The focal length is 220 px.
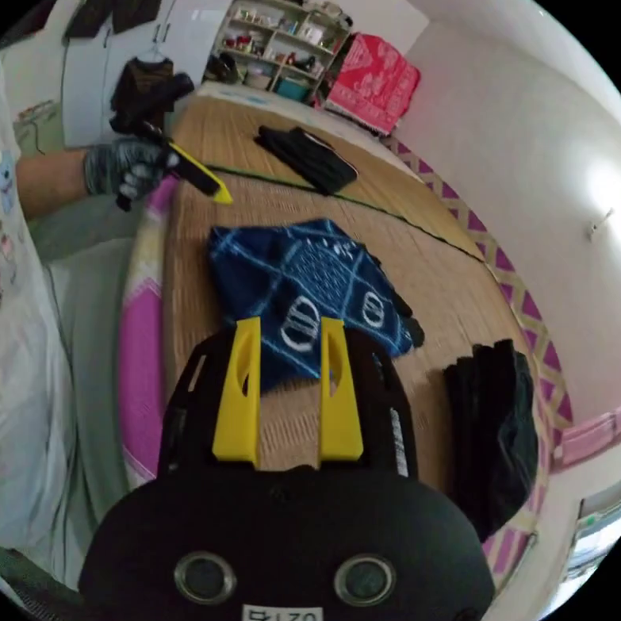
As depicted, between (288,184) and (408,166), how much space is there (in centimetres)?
207.3

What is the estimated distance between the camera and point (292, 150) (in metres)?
0.563

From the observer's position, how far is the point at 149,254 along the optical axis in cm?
25.7

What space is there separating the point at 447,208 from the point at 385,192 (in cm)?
117.8

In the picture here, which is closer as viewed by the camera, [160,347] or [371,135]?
[160,347]

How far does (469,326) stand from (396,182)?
90.0cm

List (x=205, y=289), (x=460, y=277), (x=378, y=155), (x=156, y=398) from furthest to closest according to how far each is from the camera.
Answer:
(x=378, y=155), (x=460, y=277), (x=205, y=289), (x=156, y=398)

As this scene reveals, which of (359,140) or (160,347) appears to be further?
(359,140)

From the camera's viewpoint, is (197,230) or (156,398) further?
(197,230)

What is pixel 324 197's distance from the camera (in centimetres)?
54.4

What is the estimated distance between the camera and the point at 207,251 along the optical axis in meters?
0.294

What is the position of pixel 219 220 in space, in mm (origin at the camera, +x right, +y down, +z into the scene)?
(-149, -152, 339)

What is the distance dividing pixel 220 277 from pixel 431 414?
400 mm

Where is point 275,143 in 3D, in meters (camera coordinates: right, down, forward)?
(-0.094, -0.502, 0.564)

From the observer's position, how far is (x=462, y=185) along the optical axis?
5.056ft

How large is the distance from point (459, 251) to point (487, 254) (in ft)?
2.365

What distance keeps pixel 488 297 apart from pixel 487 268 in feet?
1.824

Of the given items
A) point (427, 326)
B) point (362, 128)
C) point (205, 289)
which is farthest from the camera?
point (362, 128)

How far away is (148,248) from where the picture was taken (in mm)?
261

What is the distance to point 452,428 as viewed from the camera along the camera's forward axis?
34.9 cm

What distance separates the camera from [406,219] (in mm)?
776

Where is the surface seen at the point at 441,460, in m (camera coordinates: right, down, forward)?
(0.232, 0.251, 0.298)

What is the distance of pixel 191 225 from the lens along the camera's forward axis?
30.6 cm
